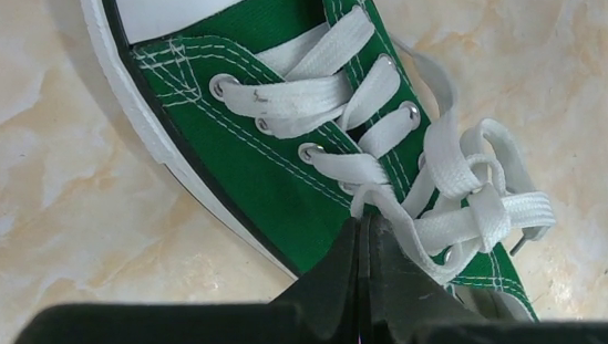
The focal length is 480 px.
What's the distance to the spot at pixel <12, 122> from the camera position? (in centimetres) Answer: 16.4 cm.
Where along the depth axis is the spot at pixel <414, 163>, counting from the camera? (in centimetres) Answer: 15.2 cm.
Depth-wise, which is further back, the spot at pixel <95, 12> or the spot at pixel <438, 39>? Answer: The spot at pixel <438, 39>.
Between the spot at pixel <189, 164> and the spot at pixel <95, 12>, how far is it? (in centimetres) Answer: 5.1 cm.
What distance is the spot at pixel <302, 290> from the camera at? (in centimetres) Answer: 9.0 cm.
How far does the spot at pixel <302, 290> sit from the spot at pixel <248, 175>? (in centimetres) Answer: 7.8 cm.
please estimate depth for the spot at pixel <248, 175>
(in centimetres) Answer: 16.3 cm.
